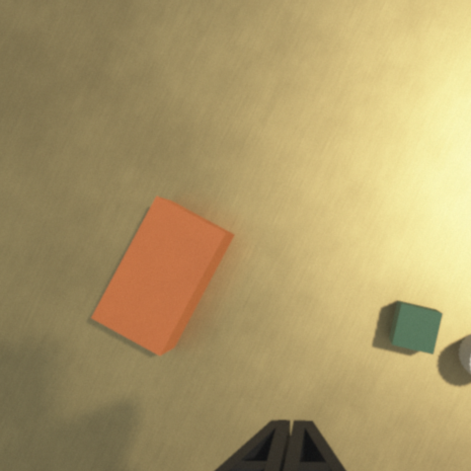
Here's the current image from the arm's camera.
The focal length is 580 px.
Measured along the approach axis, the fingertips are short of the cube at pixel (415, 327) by 0.182 m.
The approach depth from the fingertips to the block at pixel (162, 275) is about 0.184 m.
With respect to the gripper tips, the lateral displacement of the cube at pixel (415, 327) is 0.049 m to the right.
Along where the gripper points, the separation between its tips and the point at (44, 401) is 0.196 m.
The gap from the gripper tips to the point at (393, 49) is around 0.262 m.
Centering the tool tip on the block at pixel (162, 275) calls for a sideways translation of 0.084 m to the left.
